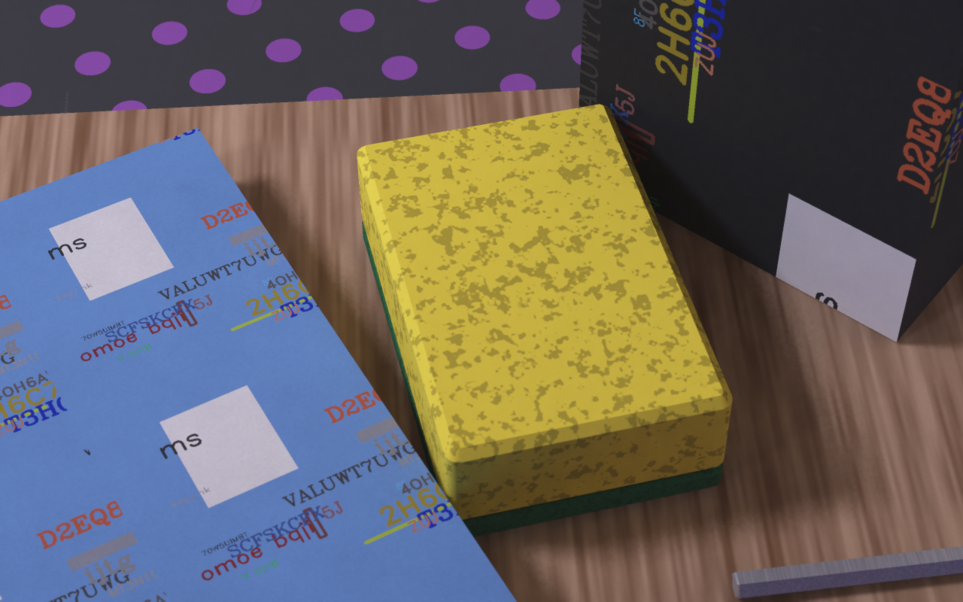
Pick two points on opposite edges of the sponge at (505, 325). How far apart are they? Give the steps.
Real size ≈ 6.3 cm
Edges: (397, 356), (680, 276)
Size in pixels = √((680 - 397)² + (356 - 276)²) = 294 px
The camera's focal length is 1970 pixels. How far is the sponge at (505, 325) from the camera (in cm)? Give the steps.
Depth = focal length × real size / size in pixels = 1970 × 6.3 / 294 = 42.2 cm
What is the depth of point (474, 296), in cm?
41.1
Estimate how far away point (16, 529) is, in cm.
39.0
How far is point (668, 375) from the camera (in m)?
0.397
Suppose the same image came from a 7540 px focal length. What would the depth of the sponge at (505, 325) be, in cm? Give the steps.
Depth = focal length × real size / size in pixels = 7540 × 6.3 / 294 = 161.6 cm
